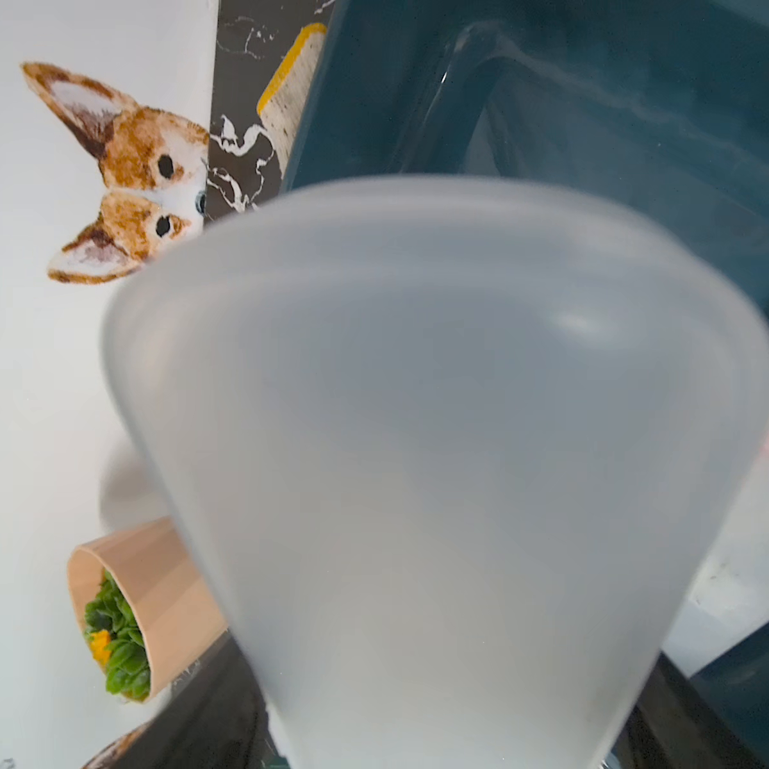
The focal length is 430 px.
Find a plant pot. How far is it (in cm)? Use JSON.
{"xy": [179, 620], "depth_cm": 35.1}
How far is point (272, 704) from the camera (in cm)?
7.9
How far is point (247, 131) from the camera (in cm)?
34.1
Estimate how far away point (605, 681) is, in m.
0.067
